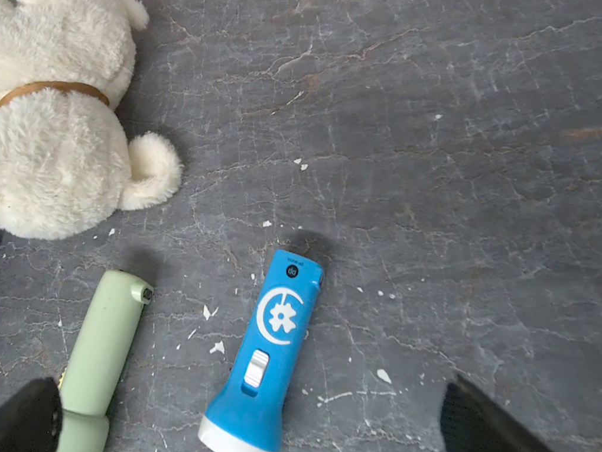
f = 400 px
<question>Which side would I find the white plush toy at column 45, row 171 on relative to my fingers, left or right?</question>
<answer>Left</answer>
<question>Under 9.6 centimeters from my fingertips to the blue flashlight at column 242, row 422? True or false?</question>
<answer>False</answer>
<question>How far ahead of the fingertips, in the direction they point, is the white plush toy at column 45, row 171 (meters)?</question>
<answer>About 0.18 meters</answer>
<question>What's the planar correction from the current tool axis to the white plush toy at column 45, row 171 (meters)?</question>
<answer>Left 0.15 meters / down 0.04 meters</answer>
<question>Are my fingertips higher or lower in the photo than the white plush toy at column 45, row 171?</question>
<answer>Lower</answer>
